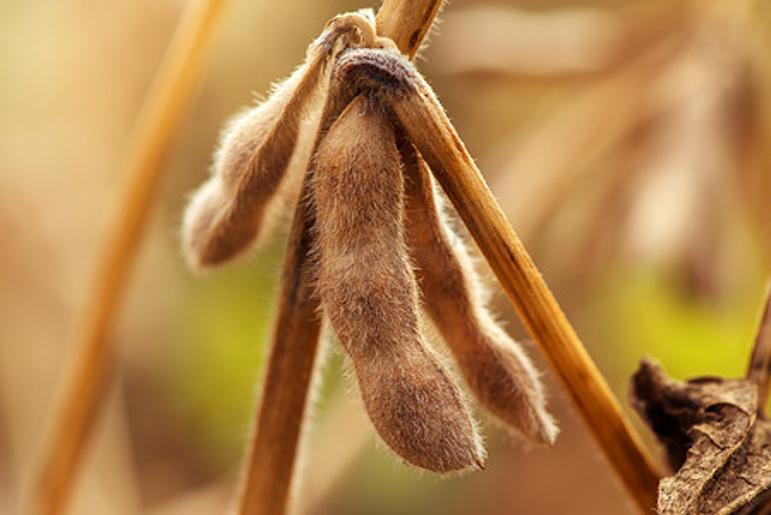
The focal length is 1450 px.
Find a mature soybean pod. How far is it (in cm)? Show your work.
Position in the image: (382, 296)
Endpoints: (337, 121), (430, 467)
Size in pixels = √((430 − 337)² + (467 − 121)²) = 358 px
Actual size ≈ 4.4 cm
Depth = focal length × actual size ÷ size in pixels = 1450 × 4.4 ÷ 358 = 17.8 cm
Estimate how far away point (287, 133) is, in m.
0.189
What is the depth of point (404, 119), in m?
0.179
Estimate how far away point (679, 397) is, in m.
0.212
